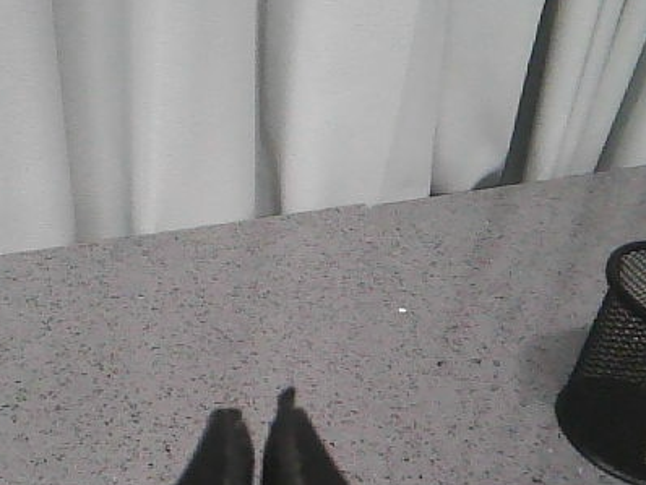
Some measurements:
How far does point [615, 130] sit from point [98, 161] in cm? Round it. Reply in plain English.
Approximately 48 cm.
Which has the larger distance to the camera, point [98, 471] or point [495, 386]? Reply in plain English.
Point [495, 386] is the more distant one.
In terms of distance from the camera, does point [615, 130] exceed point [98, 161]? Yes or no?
Yes
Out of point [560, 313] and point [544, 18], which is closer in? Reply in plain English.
Should be point [560, 313].
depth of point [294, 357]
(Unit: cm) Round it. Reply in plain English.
Depth: 46 cm.
